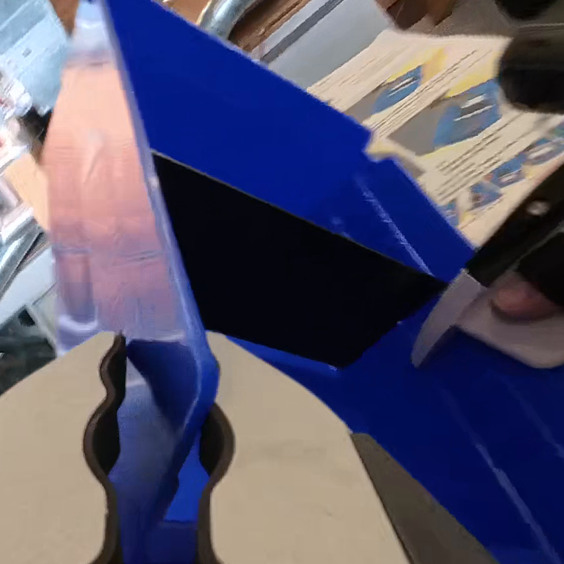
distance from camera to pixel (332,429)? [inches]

About 3.8 in.

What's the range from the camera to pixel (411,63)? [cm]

Roughly 72.3 cm.

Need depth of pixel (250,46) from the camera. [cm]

Roughly 452.0 cm from the viewpoint.

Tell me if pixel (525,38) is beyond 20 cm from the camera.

yes

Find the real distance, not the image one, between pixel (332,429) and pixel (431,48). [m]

Roughly 0.695 m in a straight line.

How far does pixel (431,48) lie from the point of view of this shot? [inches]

28.3 in or so.

